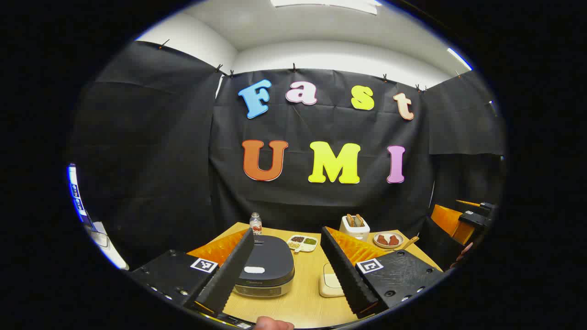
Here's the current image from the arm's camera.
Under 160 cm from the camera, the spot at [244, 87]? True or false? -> true
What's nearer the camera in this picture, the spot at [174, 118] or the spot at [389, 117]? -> the spot at [174, 118]
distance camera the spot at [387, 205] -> 81 cm
